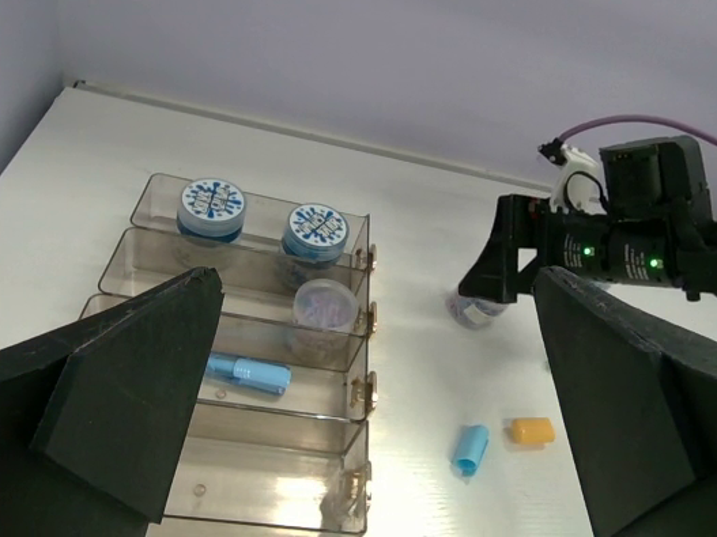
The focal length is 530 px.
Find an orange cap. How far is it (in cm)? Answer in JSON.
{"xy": [531, 431], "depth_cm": 50.1}
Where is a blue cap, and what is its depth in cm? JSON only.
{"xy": [470, 447], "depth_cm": 47.2}
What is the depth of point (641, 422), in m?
0.09
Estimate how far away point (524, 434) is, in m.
0.50
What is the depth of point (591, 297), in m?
0.11
